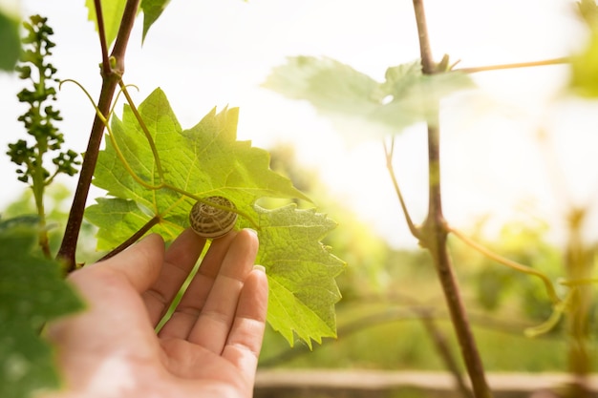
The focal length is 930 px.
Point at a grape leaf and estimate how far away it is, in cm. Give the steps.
Pixel: (212, 177)
Edge pixels: (111, 129), (338, 295)
Apparent span = √((338 - 111)² + (295 - 129)²) = 281 px
Physical span ≈ 16.8 cm
Depth = focal length × physical span / apparent span = 930 × 16.8 / 281 = 55.6 cm
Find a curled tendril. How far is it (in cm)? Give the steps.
Pixel: (152, 146)
Edge pixels: (66, 79), (259, 228)
Apparent span = √((259 - 66)² + (228 - 79)²) = 244 px
Physical span ≈ 13.5 cm
Depth = focal length × physical span / apparent span = 930 × 13.5 / 244 = 51.5 cm
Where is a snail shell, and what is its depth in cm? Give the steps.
Pixel: (212, 218)
Edge pixels: (190, 222), (236, 213)
Apparent span = √((236 - 190)² + (222 - 213)²) = 47 px
Physical span ≈ 2.8 cm
Depth = focal length × physical span / apparent span = 930 × 2.8 / 47 = 55.4 cm
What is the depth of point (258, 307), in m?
0.60
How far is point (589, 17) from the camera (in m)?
0.50
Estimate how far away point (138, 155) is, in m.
0.55
